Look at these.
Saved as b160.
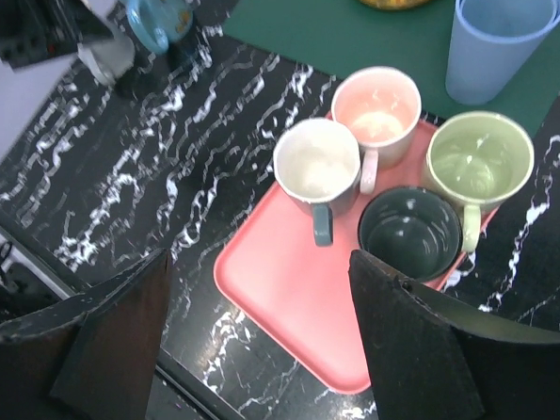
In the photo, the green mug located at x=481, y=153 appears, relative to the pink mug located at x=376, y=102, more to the right.
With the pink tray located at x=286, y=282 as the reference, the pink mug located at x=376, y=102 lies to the right in the picture.
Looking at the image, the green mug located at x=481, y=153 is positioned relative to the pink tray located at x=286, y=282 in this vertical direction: up.
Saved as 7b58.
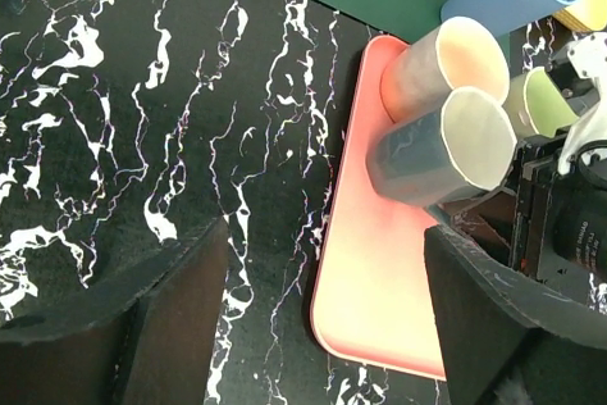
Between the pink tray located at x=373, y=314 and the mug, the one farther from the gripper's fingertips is the mug.
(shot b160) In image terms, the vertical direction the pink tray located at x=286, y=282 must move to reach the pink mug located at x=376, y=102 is up.
